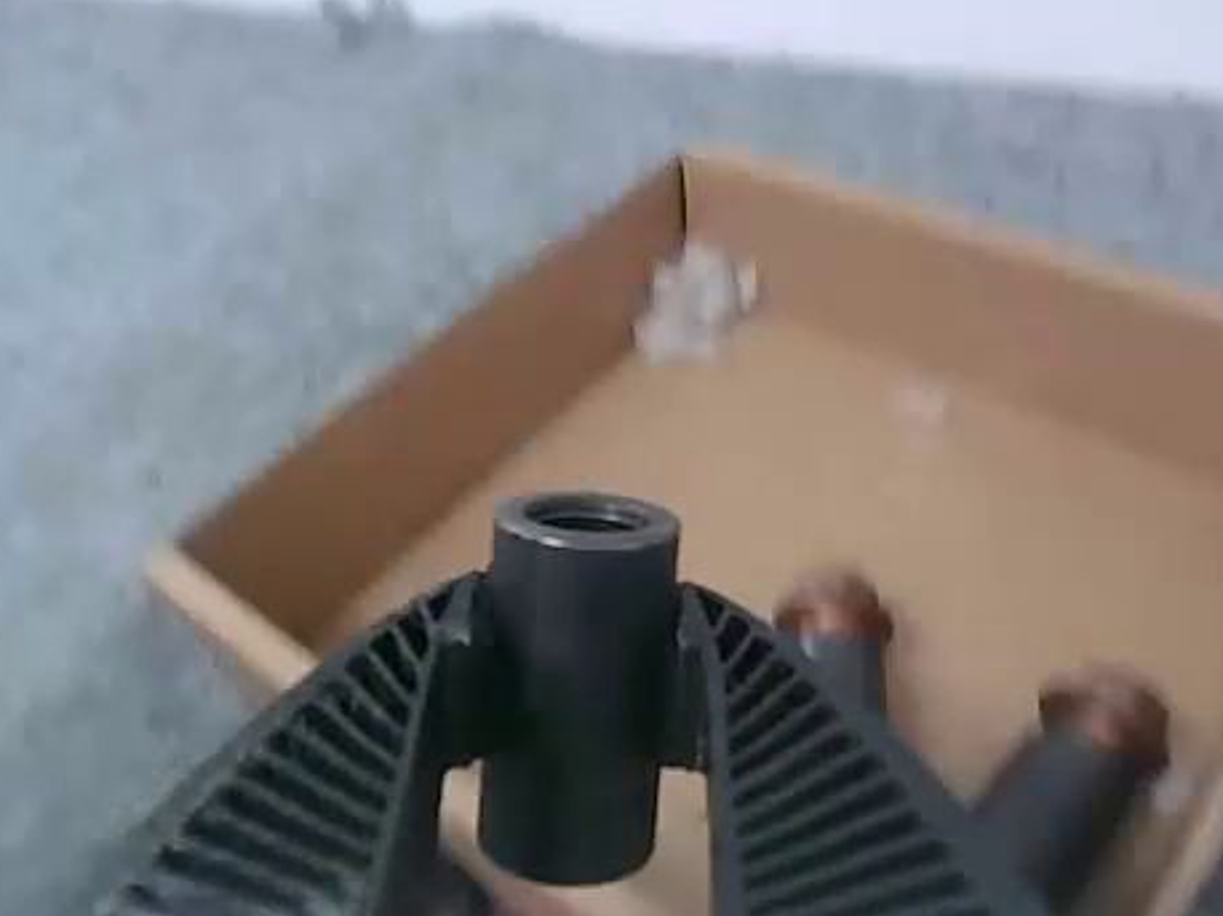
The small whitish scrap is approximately 0.02 metres in width.
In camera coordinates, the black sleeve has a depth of 0.11 metres.
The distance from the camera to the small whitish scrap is 0.28 metres.
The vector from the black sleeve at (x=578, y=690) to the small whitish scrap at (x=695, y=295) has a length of 0.18 metres.
